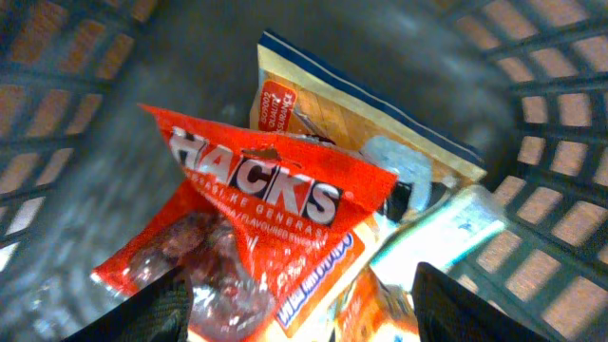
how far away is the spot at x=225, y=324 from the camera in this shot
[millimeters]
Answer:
Around 168 mm.
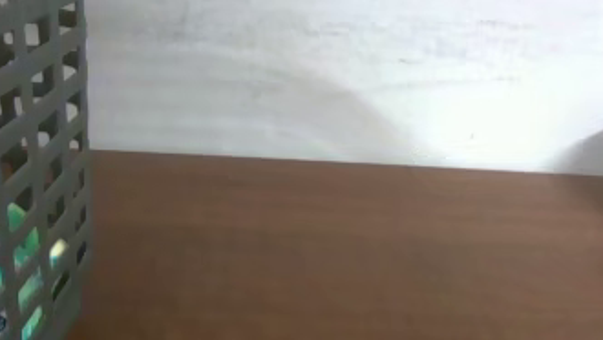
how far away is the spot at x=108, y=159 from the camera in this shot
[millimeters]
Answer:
Around 609 mm.
